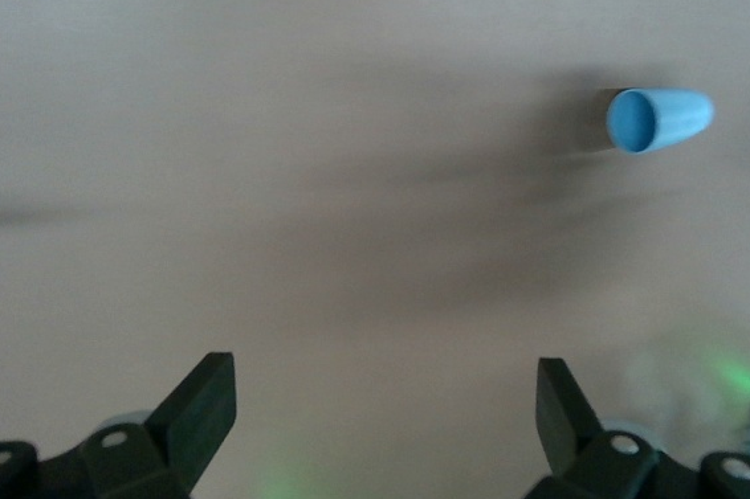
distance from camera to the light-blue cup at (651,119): 62.4cm.
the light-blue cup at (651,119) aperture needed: 6.8cm.
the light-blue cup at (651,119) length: 12.8cm.
